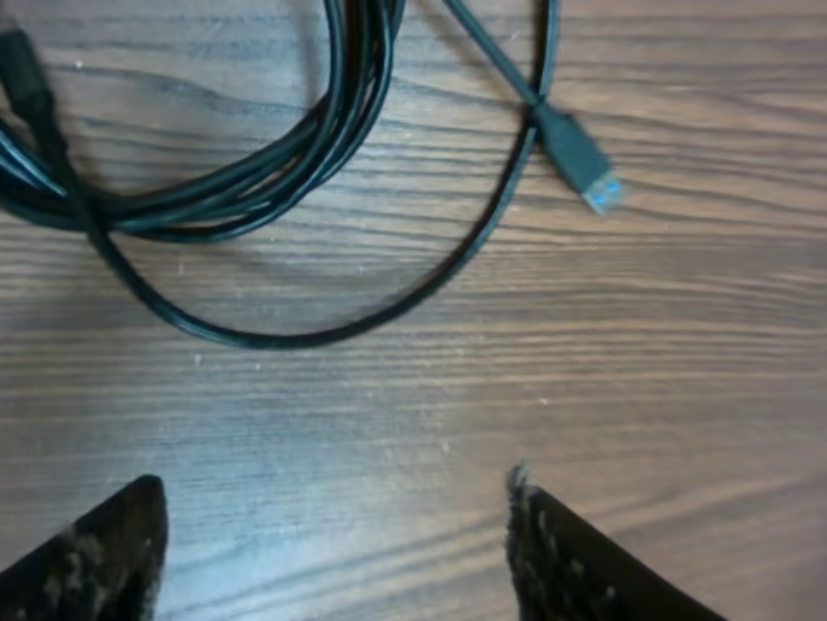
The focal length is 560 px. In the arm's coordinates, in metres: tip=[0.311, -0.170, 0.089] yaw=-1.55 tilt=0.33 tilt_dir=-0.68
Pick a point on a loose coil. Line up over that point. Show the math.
Loose coil: pixel (224, 187)
Going straight down, the gripper lands at: (282, 355)
Gap right in the picture ≈ -0.017 m
Gap up in the picture ≈ 0.054 m
Picture right, in the arm's axes = (cos(yaw), sin(yaw)) = (cos(-1.55), sin(-1.55)) = (0.021, -1.000)
Picture up, in the arm's axes = (-sin(yaw), cos(yaw)) = (1.000, 0.021)
Move = gap right × picture right + gap up × picture up = -0.017 × (0.021, -1.000) + 0.054 × (1.000, 0.021) = (0.054, 0.018) m
Goal = tip + move = (0.311, -0.170) + (0.054, 0.018) = (0.365, -0.152) m
Distance to move = √(0.054² + 0.018²) = 0.057 m
Lined up before the move (within 0.02 m)? 0.057 ≥ 0.02, so no
